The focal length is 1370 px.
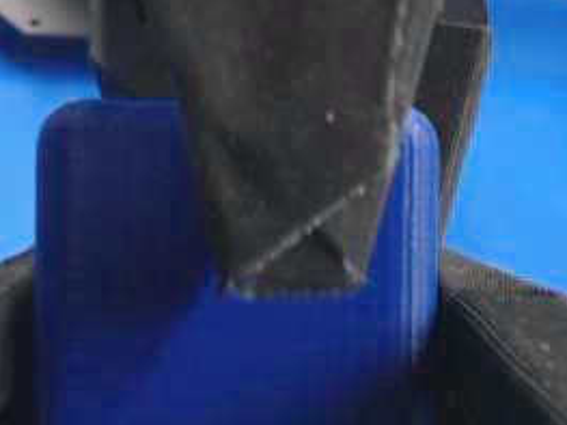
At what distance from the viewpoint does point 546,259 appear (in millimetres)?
561

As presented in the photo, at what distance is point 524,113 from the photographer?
0.613 m

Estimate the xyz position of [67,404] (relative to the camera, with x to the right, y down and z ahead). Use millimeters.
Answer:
(-22, 20, 141)

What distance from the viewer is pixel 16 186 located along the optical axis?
1.807ft

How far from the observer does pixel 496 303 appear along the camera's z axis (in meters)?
0.137

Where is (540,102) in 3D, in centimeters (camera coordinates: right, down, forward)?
(11.4, -4.9, 62.0)

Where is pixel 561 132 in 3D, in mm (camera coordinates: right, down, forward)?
(122, -35, 609)

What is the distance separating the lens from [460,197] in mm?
579

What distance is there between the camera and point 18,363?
5.75 inches

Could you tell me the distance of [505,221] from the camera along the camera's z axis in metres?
0.572

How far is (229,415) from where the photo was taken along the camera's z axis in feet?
0.468

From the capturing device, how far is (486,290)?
14.2 centimetres
